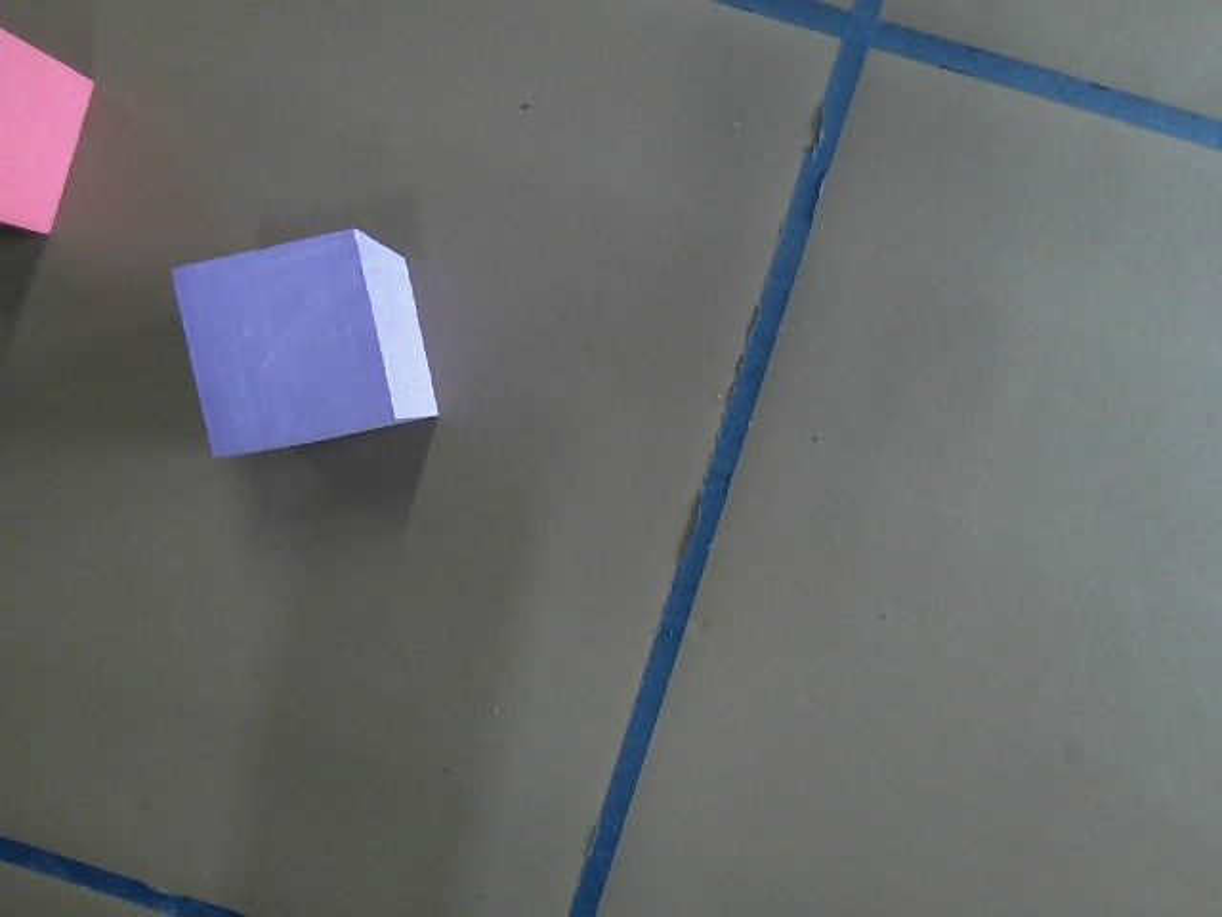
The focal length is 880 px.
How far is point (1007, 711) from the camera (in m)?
0.334
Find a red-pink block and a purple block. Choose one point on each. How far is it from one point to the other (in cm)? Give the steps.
Red-pink block: pixel (44, 94), depth ≈ 30.8 cm
Purple block: pixel (302, 329), depth ≈ 27.3 cm
Offset across the image ≈ 13.5 cm
Depth offset = 30.8 − 27.3 = 3.5 cm
Straight-line distance = √(offset across the image² + depth offset²) = √(13.5² + 3.5²) = 13.9 cm
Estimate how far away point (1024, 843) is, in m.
0.338
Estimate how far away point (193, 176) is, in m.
0.332
